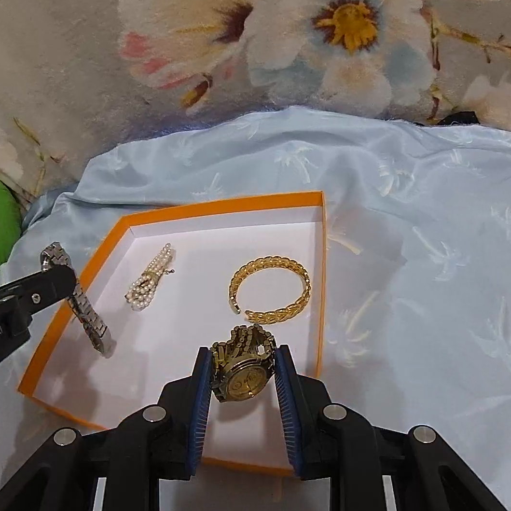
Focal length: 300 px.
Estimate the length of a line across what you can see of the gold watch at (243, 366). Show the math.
Real size ≈ 3.2 cm
Endpoints: (243, 325), (243, 400)
Size in the image = 400 - 325 = 75 px
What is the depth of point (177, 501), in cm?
12.8
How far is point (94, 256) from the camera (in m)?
0.26
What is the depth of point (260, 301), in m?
0.21
